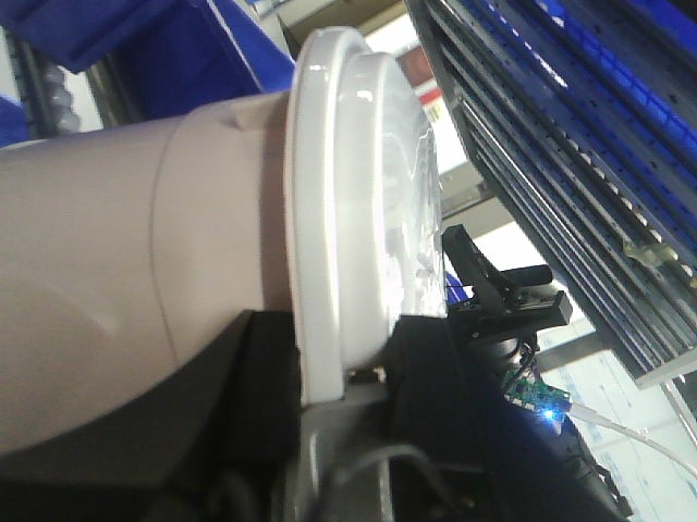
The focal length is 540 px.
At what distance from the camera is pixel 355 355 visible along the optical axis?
10.2cm

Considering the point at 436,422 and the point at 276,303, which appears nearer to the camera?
the point at 436,422

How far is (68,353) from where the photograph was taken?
127mm

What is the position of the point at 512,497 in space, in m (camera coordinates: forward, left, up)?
(0.068, -0.022, -0.033)

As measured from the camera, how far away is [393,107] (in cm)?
12.6

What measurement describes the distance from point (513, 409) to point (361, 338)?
0.03 meters

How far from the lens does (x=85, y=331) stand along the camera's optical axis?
12.6 centimetres

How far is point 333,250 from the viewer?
0.333 ft

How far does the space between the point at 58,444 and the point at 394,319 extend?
2.45 inches

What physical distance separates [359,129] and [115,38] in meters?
0.60

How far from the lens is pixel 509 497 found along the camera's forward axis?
0.07 meters

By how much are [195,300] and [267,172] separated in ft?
0.11

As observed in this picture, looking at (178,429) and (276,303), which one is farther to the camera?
(276,303)

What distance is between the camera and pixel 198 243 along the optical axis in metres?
0.12

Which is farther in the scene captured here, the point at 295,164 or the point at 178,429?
the point at 295,164

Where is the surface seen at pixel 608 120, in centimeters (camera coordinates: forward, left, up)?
(73.6, -37.0, 16.0)

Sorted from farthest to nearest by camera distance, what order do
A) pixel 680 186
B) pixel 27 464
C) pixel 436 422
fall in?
pixel 680 186 > pixel 436 422 > pixel 27 464

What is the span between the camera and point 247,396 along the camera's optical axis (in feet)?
0.29

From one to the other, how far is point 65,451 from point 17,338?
7.9 cm

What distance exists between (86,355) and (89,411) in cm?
1.4

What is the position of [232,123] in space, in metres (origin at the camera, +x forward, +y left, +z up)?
(0.134, 0.026, 0.028)

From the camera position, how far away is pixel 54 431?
12.7 cm

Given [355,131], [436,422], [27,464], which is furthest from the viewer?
[355,131]
